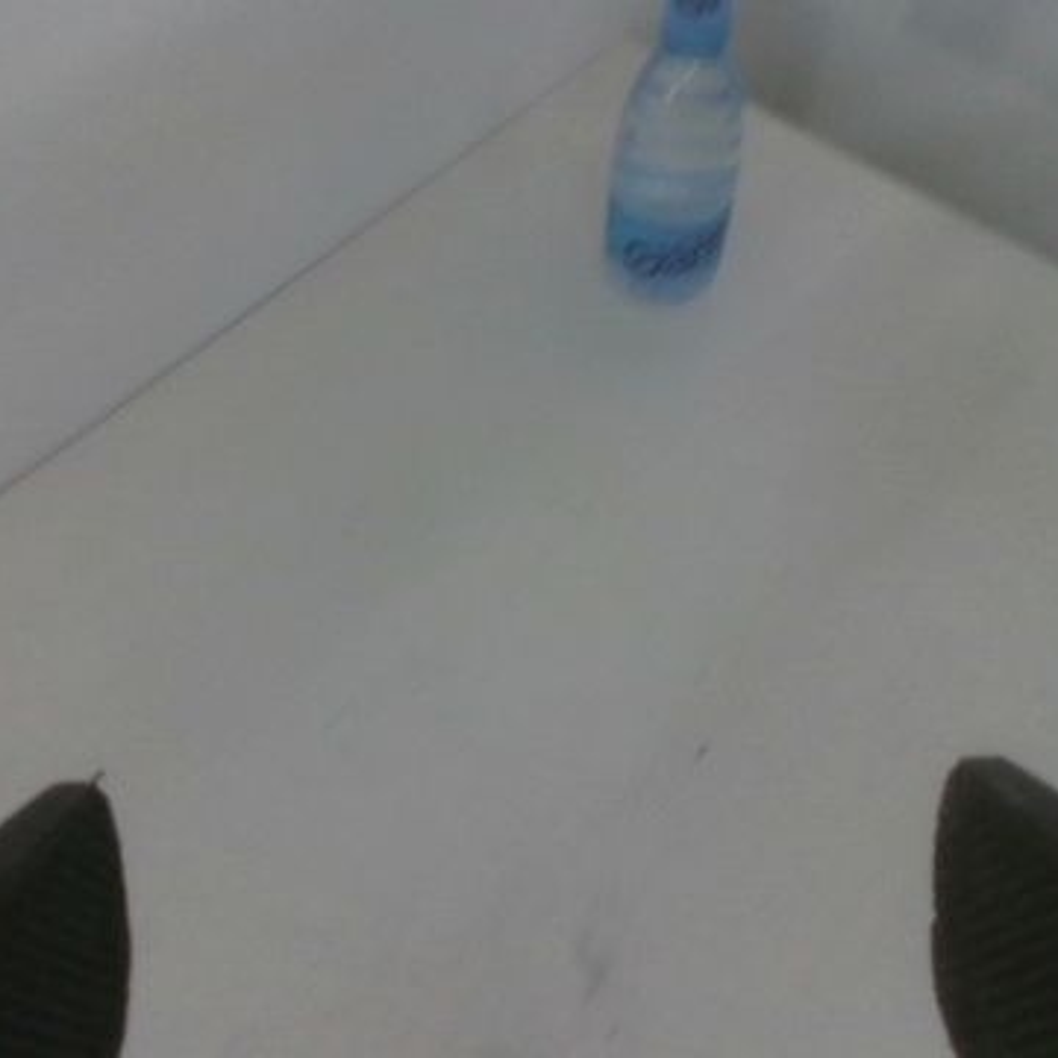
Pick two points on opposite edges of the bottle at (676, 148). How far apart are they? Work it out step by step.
Actual size: about 6.0 cm
Edge pixels: (618, 142), (738, 155)
Apparent size = sqrt((738 - 618)^2 + (155 - 142)^2) = 121 px
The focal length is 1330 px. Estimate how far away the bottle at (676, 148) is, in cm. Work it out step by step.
Depth = focal length * actual size / apparent size = 1330 * 6.0 / 121 = 66.0 cm
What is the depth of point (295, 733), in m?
0.588
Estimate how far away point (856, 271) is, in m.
0.741
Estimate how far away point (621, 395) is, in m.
0.695
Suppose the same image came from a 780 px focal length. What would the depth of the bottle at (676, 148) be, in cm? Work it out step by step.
Depth = focal length * actual size / apparent size = 780 * 6.0 / 121 = 38.7 cm
